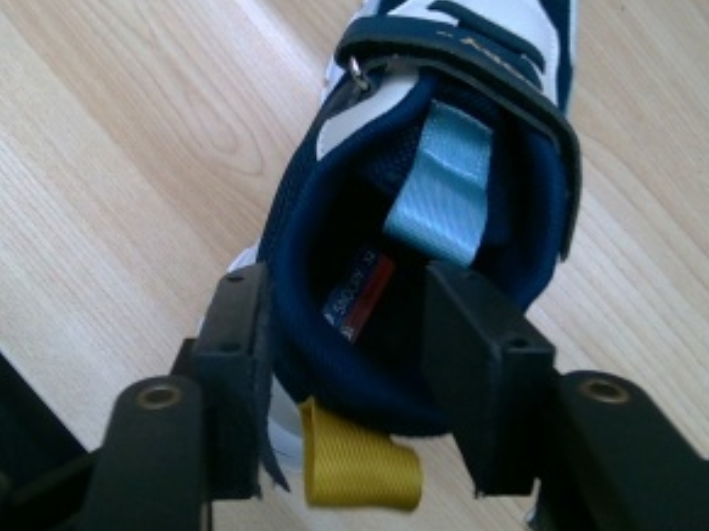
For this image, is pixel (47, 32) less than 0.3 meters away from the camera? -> yes
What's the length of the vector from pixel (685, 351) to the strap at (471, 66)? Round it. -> 0.19 meters
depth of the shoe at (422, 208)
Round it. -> 0.13 meters
